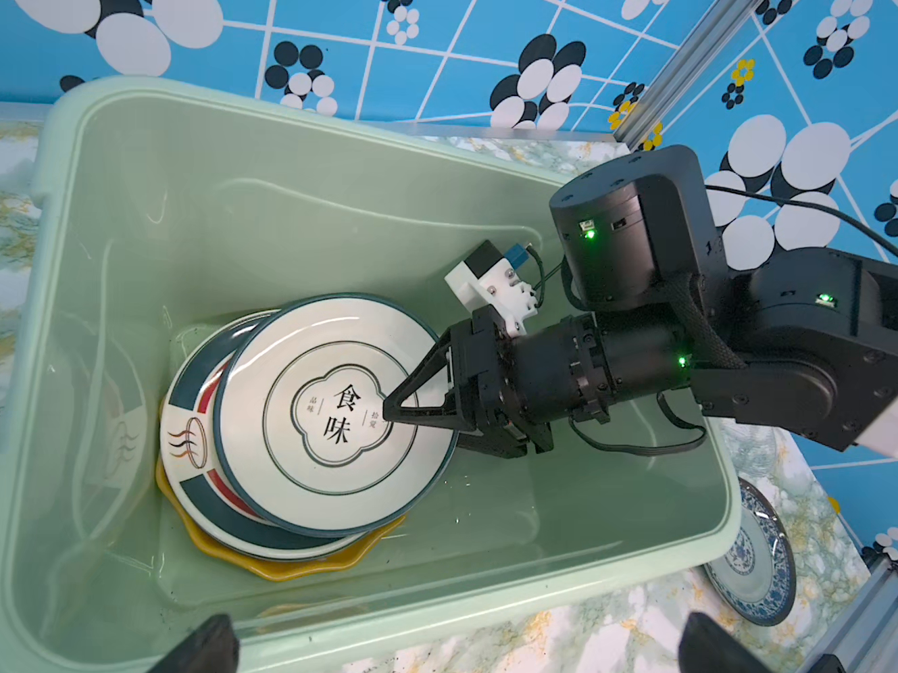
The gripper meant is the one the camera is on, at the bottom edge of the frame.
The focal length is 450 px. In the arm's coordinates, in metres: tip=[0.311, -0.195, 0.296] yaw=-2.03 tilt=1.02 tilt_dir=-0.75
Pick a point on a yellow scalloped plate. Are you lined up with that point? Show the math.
Yellow scalloped plate: at (299, 565)
Spot straight below the gripper: (349, 638)
Gap right in the picture: about 0.002 m
Gap up in the picture: about 0.044 m
Picture right, in the arm's axes = (cos(yaw), sin(yaw)) = (cos(-2.03), sin(-2.03)) = (-0.443, -0.896)
Picture up, in the arm's axes = (-sin(yaw), cos(yaw)) = (0.896, -0.443)
Move = gap right * picture right + gap up * picture up = 0.002 * (-0.443, -0.896) + 0.044 * (0.896, -0.443) = (0.039, -0.021) m
Goal = tip + move = (0.311, -0.195) + (0.039, -0.021) = (0.350, -0.216) m
Length of the move = sqrt(0.039^2 + (-0.021)^2) = 0.044 m
Lined up (within 0.02 m)? 0.044 >= 0.02, so no
